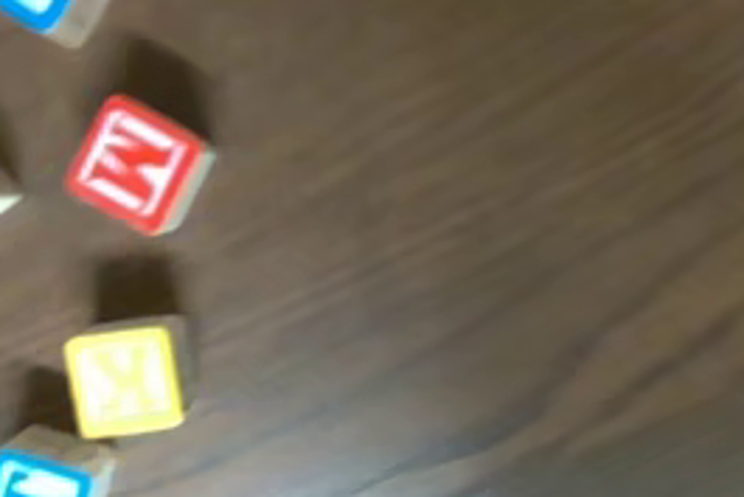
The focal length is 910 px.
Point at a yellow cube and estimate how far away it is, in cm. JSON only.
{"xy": [124, 355], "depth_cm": 26.9}
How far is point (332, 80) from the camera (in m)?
0.286
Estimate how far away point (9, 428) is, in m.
0.302
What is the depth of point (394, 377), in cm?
30.4
